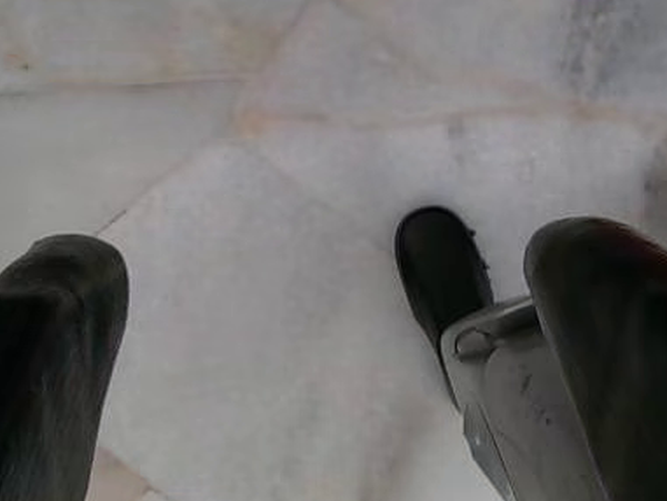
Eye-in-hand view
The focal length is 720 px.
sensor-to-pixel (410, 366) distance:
0.648 m
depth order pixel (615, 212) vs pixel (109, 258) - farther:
pixel (615, 212)
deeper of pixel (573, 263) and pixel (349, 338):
pixel (349, 338)
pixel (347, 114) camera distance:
0.632 m
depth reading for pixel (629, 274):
0.084 m
